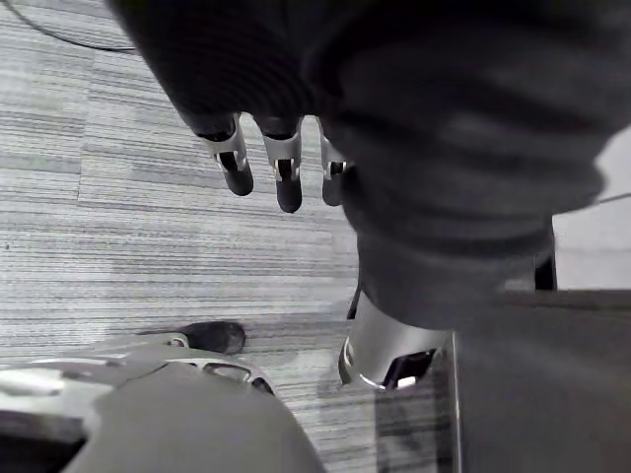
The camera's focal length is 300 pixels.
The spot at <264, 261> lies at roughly 59.6 centimeters from the camera.
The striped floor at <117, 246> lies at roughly 53.7 centimeters from the camera.
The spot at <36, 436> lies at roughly 17.8 centimeters from the camera.
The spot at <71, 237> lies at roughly 52.1 centimeters from the camera.
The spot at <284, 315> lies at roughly 59.7 centimeters from the camera.
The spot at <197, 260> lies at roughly 56.6 centimeters from the camera.
